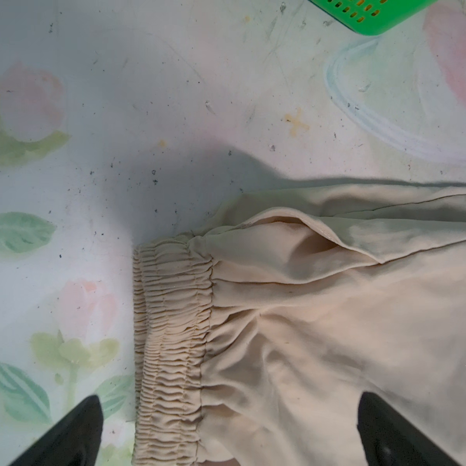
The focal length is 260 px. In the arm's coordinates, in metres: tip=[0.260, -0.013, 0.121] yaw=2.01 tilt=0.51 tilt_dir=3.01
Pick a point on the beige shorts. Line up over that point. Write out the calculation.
Beige shorts: pixel (330, 293)
Where the gripper would land: (186, 322)
Gap right in the picture ≈ 0.115 m
Gap up in the picture ≈ 0.014 m
Picture right, in the arm's axes = (cos(yaw), sin(yaw)) = (cos(2.01), sin(2.01)) = (-0.425, 0.905)
Picture up, in the arm's axes = (-sin(yaw), cos(yaw)) = (-0.905, -0.425)
Move = gap right × picture right + gap up × picture up = 0.115 × (-0.425, 0.905) + 0.014 × (-0.905, -0.425) = (-0.062, 0.098) m
New position = tip + move = (0.260, -0.013) + (-0.062, 0.098) = (0.198, 0.085) m
Distance to move = √((-0.062)² + 0.098²) = 0.116 m
Already lined up (within 0.02 m)? 0.116 ≥ 0.02, so no
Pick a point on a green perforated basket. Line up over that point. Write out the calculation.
Green perforated basket: pixel (369, 16)
Where the gripper would land: (186, 322)
Gap right in the picture ≈ 0.143 m
Gap up in the picture ≈ 0.219 m
Picture right, in the arm's axes = (cos(yaw), sin(yaw)) = (cos(2.01), sin(2.01)) = (-0.425, 0.905)
Picture up, in the arm's axes = (-sin(yaw), cos(yaw)) = (-0.905, -0.425)
Move = gap right × picture right + gap up × picture up = 0.143 × (-0.425, 0.905) + 0.219 × (-0.905, -0.425) = (-0.259, 0.036) m
New position = tip + move = (0.260, -0.013) + (-0.259, 0.036) = (0.001, 0.023) m
Distance to move = √((-0.259)² + 0.036²) = 0.261 m
Already lined up (within 0.02 m)? 0.261 ≥ 0.02, so no
